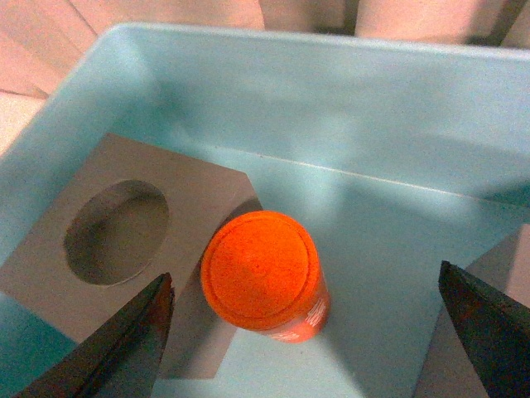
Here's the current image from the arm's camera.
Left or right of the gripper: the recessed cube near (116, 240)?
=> left
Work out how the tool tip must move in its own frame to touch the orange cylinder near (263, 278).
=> left by 0.009 m, down by 0.017 m, forward by 0.018 m
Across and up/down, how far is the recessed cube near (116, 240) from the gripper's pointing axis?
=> left by 0.079 m, down by 0.024 m
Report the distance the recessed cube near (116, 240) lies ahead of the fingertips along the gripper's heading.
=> 0.051 m
